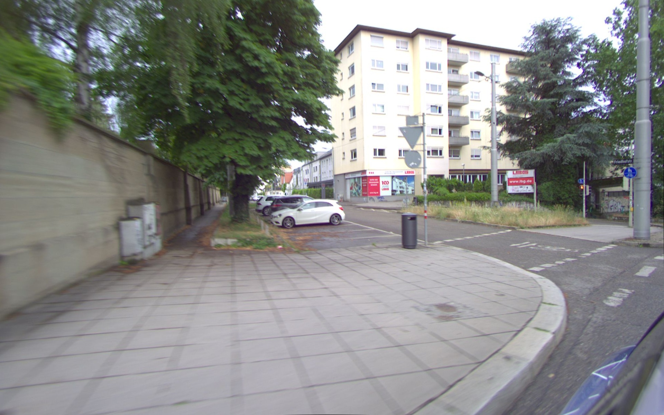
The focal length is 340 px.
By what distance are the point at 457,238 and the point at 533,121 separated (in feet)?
98.3

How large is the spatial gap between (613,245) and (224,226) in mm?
14406

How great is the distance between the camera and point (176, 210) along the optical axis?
53.0ft

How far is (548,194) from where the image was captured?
3295cm

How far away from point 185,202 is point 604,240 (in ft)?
63.0

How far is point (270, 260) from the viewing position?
8.83 meters

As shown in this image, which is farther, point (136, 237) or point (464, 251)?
point (464, 251)

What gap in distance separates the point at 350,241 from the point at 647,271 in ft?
27.3

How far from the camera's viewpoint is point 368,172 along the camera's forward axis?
4377cm

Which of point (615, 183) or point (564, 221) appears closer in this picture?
point (564, 221)

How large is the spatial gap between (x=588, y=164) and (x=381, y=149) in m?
22.9

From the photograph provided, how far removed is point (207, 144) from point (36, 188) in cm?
778

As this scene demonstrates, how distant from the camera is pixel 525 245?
1139 centimetres

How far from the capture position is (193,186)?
23894mm

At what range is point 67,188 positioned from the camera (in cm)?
561

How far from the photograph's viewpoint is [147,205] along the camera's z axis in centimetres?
907

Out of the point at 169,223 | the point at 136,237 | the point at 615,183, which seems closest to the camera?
the point at 136,237

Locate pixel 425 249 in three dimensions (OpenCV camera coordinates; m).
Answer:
(2.96, 1.34, 10.41)

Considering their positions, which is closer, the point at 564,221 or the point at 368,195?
the point at 564,221

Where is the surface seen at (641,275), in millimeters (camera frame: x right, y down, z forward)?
(6305, 1389, 6891)

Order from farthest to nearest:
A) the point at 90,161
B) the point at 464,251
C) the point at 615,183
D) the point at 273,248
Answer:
the point at 615,183 > the point at 273,248 > the point at 464,251 > the point at 90,161

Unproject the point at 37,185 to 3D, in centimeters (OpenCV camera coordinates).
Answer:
(-401, -24, 474)

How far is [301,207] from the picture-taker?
18.9 meters
